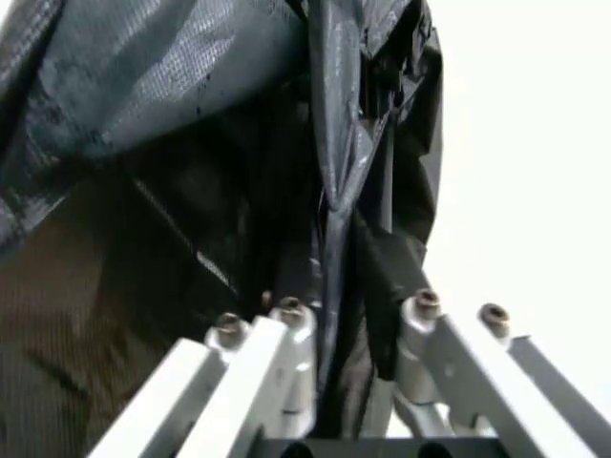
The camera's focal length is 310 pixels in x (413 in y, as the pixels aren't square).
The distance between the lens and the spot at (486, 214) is 29 cm.
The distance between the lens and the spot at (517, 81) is 27 cm.
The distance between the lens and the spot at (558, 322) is 30 cm.
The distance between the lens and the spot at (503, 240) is 29 cm.
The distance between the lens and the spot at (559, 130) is 27 cm.
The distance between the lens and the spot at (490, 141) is 28 cm.
